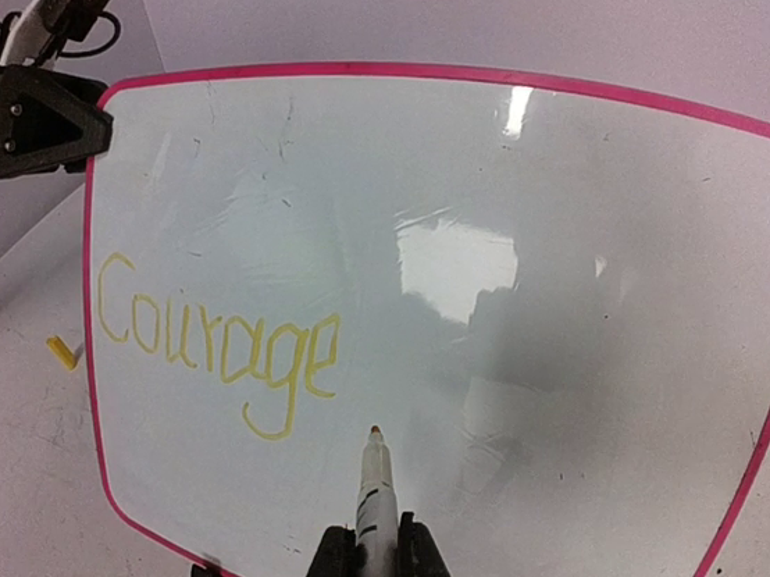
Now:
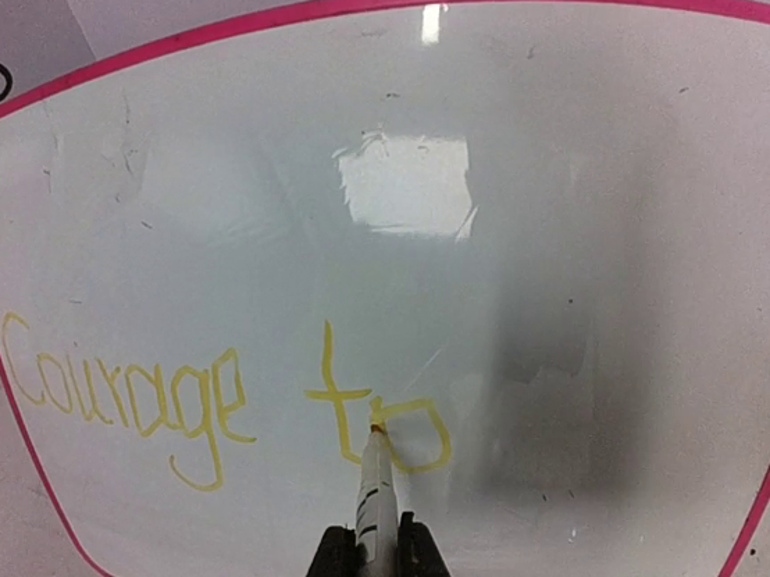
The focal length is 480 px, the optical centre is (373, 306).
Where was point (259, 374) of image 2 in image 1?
[354, 339]
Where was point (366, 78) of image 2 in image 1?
[490, 131]
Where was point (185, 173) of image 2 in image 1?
[333, 169]
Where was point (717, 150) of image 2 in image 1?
[724, 225]
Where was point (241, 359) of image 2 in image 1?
[342, 324]
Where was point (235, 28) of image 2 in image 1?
[398, 70]
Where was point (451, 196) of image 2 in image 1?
[535, 227]
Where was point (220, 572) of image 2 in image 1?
[254, 521]
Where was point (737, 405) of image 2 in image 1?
[719, 421]
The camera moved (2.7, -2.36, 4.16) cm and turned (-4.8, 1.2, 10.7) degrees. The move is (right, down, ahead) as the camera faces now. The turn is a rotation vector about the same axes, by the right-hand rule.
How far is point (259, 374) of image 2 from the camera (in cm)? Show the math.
Match in image 1: (354, 339)
Lens distortion: small
Without the rotation = (354, 339) rotated by (4.8, -1.2, -10.7) degrees = (347, 303)
Shift in x = 347 - 259 = 88 px
Pixels from centre = 347 - 373 = -26 px
Depth = (focal length * move right - pixels from centre * move ahead) / shift = (480 * 2.7 - (-26) * 4.16) / 88 = (1296 - (-108.16)) / 88 = 1404.16 / 88 = 16.0 cm
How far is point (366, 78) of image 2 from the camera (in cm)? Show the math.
Match in image 1: (490, 131)
Lens distortion: too large to triangulate
Depth: about 11.4 cm
